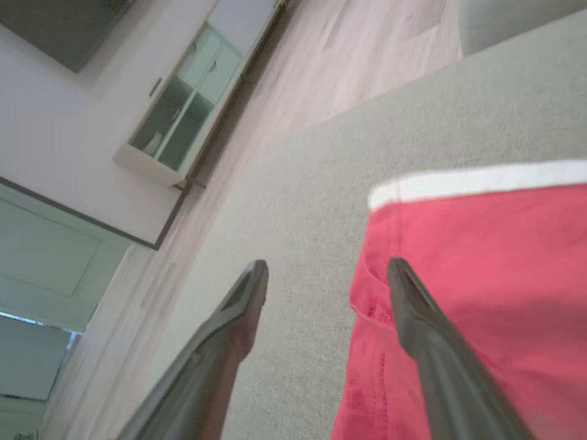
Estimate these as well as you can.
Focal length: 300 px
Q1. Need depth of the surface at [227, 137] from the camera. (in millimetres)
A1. It's roughly 2546 mm from the lens.

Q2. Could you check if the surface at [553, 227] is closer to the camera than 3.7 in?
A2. no

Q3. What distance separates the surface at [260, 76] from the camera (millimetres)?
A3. The depth is 2677 mm.

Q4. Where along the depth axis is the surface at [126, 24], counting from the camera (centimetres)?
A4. Close to 196.7 cm.

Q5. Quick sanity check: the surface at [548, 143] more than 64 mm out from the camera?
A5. yes

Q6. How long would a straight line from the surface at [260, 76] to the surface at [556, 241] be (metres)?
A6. Around 2.857 m, point to point.

